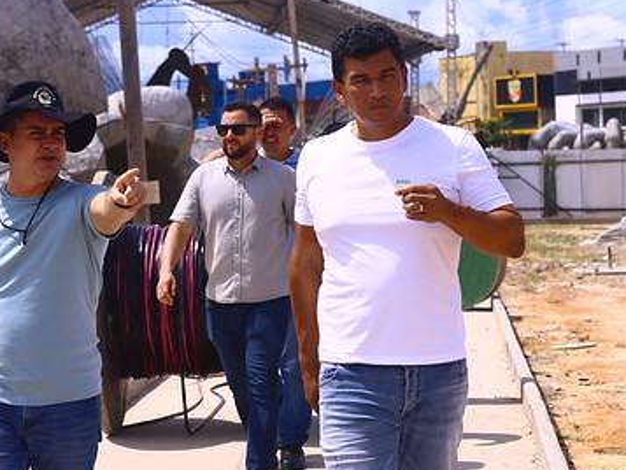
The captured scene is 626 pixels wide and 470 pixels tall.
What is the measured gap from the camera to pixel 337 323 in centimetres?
460

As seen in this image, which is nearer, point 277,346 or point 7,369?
point 7,369

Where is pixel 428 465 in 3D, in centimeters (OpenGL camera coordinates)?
(37, -73, -465)

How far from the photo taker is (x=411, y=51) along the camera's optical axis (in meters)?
46.8

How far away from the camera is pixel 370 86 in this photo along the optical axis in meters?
4.55

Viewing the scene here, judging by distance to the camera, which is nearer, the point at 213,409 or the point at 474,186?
the point at 474,186

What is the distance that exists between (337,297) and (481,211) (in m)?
0.52

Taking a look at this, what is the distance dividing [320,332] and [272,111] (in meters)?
4.06

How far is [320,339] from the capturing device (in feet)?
15.7

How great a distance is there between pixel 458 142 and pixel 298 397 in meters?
4.17

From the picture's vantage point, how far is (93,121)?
4894 mm

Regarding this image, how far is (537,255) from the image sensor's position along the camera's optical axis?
29472mm

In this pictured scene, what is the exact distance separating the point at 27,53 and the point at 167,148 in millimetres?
2931

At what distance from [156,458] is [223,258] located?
75.5 inches

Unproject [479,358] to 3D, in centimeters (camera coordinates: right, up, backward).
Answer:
(157, -117, -1389)

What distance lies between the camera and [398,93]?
15.1 feet

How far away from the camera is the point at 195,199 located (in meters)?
8.41

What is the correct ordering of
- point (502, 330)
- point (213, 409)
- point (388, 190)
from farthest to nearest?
point (502, 330) → point (213, 409) → point (388, 190)

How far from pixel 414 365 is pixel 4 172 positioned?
1790cm

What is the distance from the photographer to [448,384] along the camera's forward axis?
181 inches

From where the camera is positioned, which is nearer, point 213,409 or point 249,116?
point 249,116

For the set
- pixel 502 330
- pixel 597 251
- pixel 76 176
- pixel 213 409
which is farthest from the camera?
pixel 597 251

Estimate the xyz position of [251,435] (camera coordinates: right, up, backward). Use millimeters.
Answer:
(-328, -1071, -7761)
